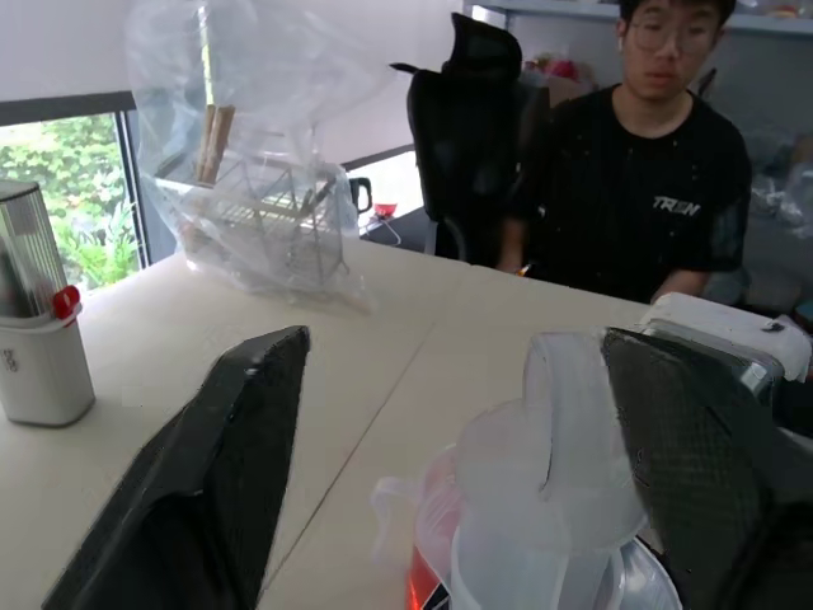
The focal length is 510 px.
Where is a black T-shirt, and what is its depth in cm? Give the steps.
Position in the image: (637, 192)
Edges: (519, 180), (746, 210)
Apparent span = √((746 − 519)² + (210 − 180)²) = 229 px
True span ≈ 40.1 cm
Distance from the camera = focal length × true span ÷ apparent span = 510 × 40.1 ÷ 229 = 89.3 cm
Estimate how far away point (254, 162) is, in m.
0.494
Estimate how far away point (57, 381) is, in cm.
38.3
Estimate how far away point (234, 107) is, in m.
0.473
